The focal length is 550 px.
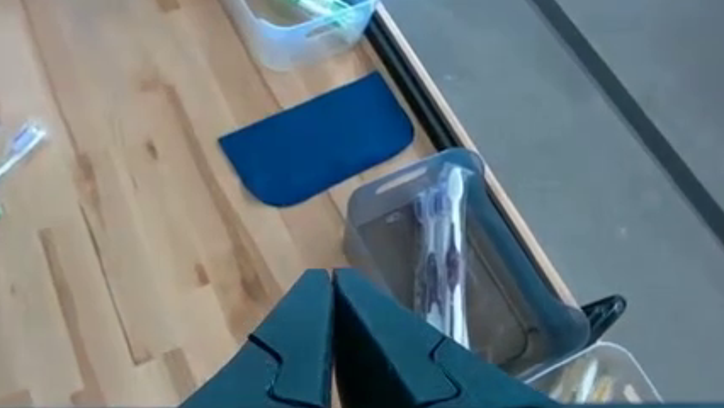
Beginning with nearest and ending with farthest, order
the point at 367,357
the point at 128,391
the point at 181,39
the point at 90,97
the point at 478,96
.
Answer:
1. the point at 367,357
2. the point at 128,391
3. the point at 90,97
4. the point at 181,39
5. the point at 478,96

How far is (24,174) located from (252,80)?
253 mm

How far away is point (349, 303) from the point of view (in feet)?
0.29

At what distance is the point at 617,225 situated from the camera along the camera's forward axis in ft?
5.30

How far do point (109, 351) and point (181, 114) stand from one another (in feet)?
0.81

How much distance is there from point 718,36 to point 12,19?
2140mm

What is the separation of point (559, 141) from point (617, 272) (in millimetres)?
399

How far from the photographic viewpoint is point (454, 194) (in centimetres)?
51.0

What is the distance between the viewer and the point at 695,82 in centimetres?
189.4

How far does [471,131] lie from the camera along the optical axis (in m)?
1.64

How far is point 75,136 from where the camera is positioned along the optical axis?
0.53 meters

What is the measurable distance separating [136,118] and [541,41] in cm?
157.5

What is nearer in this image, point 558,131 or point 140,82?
point 140,82

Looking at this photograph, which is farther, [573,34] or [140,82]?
[573,34]

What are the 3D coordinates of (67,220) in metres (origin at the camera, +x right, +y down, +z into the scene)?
(-0.281, 0.015, 0.496)

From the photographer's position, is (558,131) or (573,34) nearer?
(558,131)

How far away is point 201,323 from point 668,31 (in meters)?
1.99

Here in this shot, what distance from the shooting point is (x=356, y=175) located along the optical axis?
1.889 ft

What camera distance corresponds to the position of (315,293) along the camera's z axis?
0.09 meters

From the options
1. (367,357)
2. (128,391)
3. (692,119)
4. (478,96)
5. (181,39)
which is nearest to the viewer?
(367,357)

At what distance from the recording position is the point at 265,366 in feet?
0.22

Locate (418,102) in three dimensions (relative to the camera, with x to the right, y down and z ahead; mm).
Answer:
(60, -110, 615)

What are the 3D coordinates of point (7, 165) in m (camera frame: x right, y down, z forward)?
(-0.348, -0.038, 0.503)
